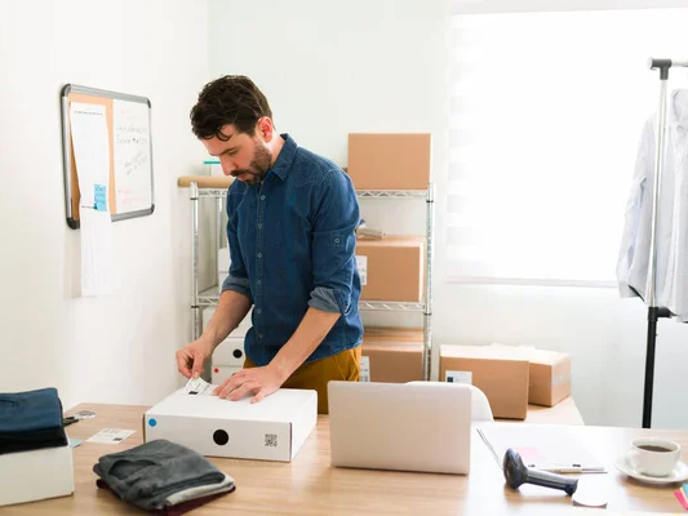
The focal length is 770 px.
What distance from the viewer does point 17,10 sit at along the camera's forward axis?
211 centimetres

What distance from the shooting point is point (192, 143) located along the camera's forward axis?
351 centimetres

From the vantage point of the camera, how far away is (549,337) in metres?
3.76

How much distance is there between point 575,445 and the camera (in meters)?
1.86

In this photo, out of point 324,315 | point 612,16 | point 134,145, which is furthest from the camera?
point 612,16

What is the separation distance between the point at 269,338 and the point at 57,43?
1.10 metres

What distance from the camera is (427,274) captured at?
334cm

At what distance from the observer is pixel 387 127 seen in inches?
147

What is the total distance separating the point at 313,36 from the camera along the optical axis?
3719 millimetres

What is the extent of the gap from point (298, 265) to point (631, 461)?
3.21 ft

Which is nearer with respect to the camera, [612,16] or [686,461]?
[686,461]

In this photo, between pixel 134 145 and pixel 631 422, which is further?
pixel 631 422

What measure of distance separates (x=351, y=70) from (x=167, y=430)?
93.1 inches

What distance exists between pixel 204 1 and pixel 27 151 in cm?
180

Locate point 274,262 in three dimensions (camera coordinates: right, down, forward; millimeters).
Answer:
(-195, 13, 2161)

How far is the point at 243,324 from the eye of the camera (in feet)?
11.2

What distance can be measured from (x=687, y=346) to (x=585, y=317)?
1.59 ft

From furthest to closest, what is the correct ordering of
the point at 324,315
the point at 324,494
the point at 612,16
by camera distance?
the point at 612,16
the point at 324,315
the point at 324,494

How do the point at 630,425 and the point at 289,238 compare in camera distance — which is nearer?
the point at 289,238

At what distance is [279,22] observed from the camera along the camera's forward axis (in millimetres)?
3740

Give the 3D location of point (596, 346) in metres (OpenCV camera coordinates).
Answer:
(1.22, 0.43, 3.74)

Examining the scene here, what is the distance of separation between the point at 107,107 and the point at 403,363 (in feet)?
5.22

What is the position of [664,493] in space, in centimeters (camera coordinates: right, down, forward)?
(67, 49, 162)
